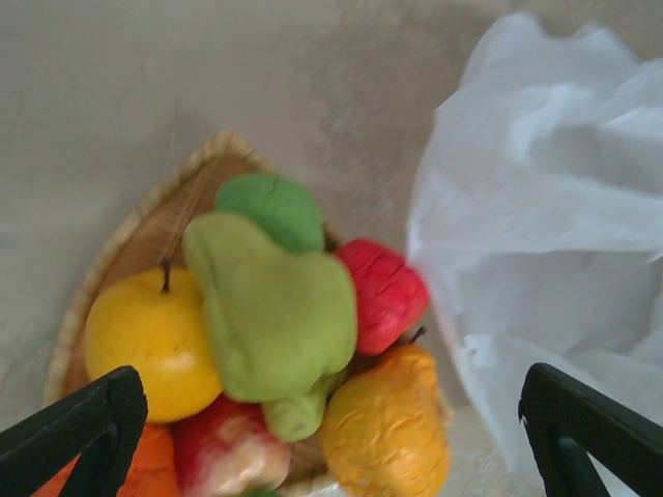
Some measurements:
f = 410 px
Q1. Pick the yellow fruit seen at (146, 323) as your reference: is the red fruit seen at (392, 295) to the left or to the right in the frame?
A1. Right.

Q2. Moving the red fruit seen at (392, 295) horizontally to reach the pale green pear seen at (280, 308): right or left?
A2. Left.

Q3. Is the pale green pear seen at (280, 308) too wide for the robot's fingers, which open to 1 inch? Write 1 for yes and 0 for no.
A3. 1

